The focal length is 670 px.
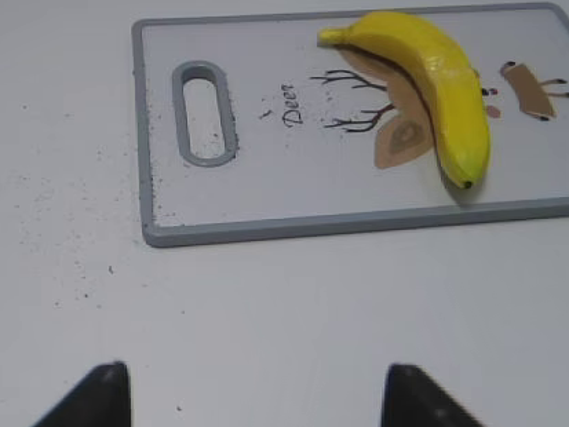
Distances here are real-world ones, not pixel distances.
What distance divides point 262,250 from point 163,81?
172mm

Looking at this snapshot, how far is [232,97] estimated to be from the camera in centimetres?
50.2

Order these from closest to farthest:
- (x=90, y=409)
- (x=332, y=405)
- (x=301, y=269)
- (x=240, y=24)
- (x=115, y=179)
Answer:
(x=90, y=409) → (x=332, y=405) → (x=301, y=269) → (x=115, y=179) → (x=240, y=24)

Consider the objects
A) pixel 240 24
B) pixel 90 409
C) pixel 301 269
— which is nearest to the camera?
pixel 90 409

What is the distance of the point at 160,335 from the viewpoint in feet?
1.227

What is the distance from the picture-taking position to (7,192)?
0.435 meters

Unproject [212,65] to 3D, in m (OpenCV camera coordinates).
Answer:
(-0.055, -0.114, 0.523)

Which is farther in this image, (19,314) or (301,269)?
(301,269)

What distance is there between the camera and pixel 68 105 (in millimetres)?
492

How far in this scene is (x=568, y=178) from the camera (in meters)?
0.466

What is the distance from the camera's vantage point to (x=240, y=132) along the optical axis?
47.8 centimetres

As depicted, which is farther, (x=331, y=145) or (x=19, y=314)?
(x=331, y=145)

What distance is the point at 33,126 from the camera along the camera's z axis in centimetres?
47.7

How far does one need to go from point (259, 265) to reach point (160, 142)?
0.123 m

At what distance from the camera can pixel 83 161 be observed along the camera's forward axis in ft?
1.497

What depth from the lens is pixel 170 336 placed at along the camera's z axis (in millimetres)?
374

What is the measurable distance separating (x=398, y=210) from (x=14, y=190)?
0.251m

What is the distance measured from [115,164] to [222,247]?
0.103 m

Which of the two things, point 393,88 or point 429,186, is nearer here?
point 429,186

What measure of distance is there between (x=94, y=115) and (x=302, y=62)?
6.47 inches

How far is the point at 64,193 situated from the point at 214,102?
0.131 m

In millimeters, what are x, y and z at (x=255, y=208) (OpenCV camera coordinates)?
(-19, -3, 434)

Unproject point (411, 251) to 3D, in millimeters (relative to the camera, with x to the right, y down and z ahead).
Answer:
(78, 24, 422)
